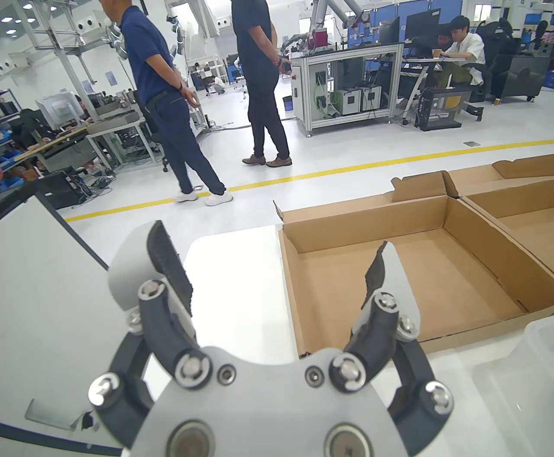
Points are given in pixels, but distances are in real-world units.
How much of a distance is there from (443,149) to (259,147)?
193.8 centimetres

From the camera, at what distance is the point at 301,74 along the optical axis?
100.45 inches

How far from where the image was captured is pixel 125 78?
12.111 feet

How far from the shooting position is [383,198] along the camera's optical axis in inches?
23.19

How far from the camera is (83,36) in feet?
9.284

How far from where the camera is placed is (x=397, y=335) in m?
0.076

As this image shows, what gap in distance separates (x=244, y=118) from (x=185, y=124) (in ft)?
10.134

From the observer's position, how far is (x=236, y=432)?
4.7cm

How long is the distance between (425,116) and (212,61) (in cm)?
538.3

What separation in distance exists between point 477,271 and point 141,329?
1.446 feet

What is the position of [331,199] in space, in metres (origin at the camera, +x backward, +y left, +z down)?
(-1.743, -0.516, -0.271)

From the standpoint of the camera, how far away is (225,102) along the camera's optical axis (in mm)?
5293

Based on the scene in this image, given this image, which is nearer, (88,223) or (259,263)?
(259,263)

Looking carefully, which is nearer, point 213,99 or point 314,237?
point 314,237

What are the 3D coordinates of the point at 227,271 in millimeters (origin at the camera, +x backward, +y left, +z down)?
(-414, 86, 79)

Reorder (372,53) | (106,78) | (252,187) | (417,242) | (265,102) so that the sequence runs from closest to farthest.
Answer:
(417,242) < (265,102) < (252,187) < (372,53) < (106,78)

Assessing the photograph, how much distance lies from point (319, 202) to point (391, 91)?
226.0cm

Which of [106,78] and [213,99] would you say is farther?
[213,99]

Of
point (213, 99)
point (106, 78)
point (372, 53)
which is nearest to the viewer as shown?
point (372, 53)

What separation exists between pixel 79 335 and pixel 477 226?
30.03 inches

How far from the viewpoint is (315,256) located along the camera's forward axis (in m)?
0.394

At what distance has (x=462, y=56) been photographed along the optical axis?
7.035 ft

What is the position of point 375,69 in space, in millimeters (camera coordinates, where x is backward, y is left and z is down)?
(-3110, -1653, -2556)
